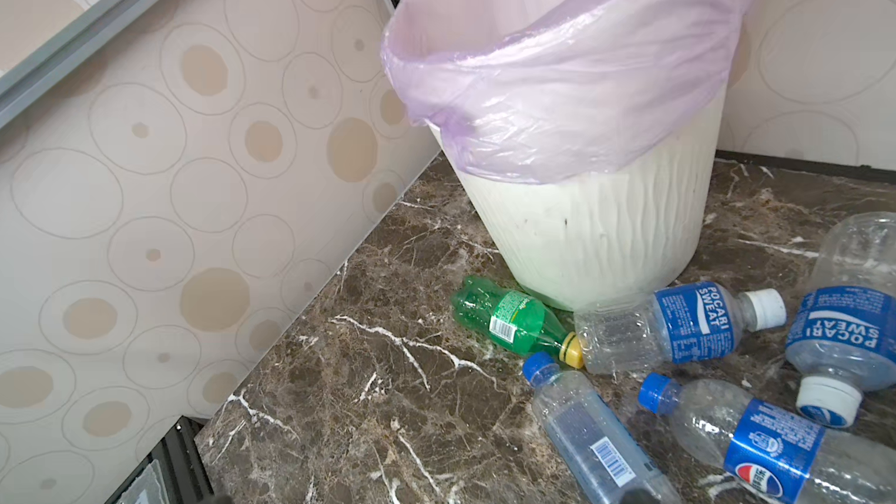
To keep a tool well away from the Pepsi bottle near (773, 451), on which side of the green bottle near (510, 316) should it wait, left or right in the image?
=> left
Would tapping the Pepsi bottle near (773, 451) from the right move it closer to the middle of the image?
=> yes
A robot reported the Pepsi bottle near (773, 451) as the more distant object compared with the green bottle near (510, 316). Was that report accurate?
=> no
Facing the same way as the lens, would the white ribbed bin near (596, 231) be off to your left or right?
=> right
